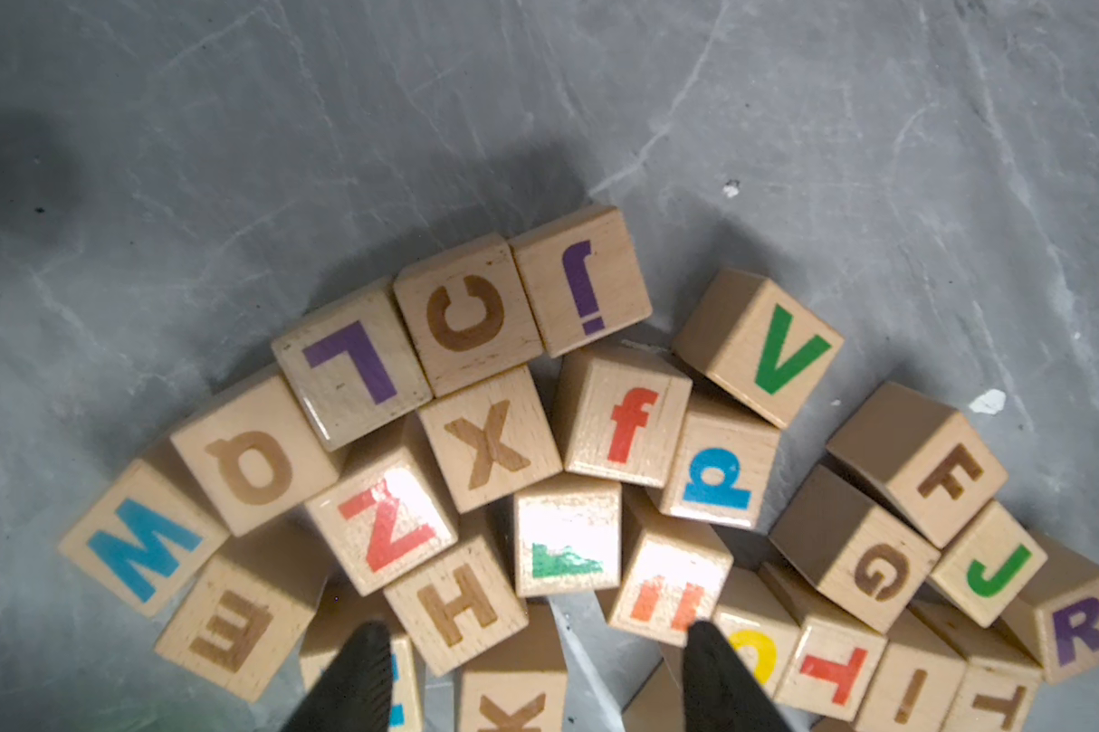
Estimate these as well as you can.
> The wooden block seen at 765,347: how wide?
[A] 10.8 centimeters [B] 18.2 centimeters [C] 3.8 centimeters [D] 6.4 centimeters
C
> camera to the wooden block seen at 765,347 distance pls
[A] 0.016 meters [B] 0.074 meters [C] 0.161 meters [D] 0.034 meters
C
